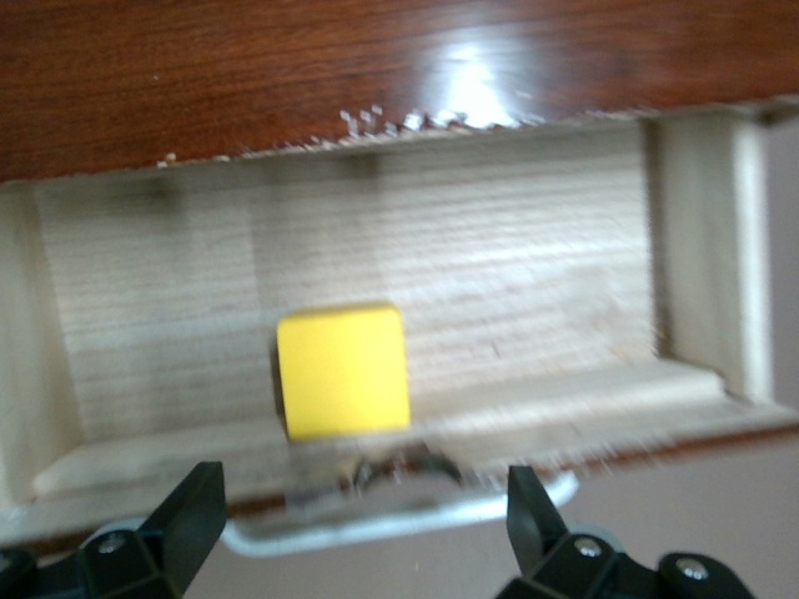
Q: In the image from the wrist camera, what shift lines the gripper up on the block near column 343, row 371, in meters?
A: Left: 0.012 m, up: 0.029 m.
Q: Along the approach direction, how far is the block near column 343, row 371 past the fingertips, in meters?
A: 0.030 m.
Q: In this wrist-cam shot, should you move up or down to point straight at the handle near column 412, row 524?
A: Down.
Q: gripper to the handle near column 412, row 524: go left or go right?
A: Right.
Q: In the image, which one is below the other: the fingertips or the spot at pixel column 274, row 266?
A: The fingertips.
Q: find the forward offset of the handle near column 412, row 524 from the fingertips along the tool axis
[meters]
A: 0.050 m.
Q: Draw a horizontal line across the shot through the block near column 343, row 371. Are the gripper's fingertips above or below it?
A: Below.
